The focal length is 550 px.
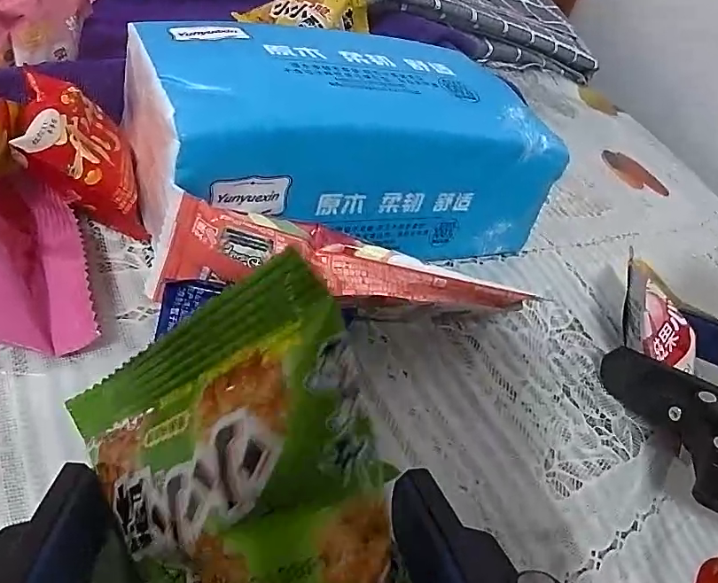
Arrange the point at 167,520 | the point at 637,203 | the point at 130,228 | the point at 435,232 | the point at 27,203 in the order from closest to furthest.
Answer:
1. the point at 167,520
2. the point at 27,203
3. the point at 130,228
4. the point at 435,232
5. the point at 637,203

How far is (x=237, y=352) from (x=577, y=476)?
4.88 inches

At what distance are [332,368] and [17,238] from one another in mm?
102

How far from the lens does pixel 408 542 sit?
0.098m

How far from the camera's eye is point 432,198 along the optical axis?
0.184 meters

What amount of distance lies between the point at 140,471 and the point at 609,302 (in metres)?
0.217

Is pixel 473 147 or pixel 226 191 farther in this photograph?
pixel 473 147

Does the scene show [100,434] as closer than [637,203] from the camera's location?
Yes

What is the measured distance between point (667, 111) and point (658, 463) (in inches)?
23.36

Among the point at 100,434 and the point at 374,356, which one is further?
the point at 374,356

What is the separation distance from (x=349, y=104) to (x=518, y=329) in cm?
10.2

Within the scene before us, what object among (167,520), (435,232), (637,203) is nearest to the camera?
(167,520)

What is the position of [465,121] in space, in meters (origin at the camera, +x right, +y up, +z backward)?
(0.037, 0.057, -0.176)

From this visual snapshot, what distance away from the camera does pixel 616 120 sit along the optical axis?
0.477 metres

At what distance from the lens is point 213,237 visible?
0.448 feet

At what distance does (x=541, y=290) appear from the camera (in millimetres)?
223

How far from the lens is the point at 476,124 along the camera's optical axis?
17.7cm

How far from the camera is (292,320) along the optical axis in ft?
0.278

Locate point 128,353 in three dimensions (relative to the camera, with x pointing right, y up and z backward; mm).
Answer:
(-62, -17, -139)

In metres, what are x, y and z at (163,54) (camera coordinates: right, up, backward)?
(-0.057, 0.075, -0.149)

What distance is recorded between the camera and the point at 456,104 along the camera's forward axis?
0.180m

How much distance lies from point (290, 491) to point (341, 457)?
10mm

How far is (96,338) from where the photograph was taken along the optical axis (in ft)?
0.428
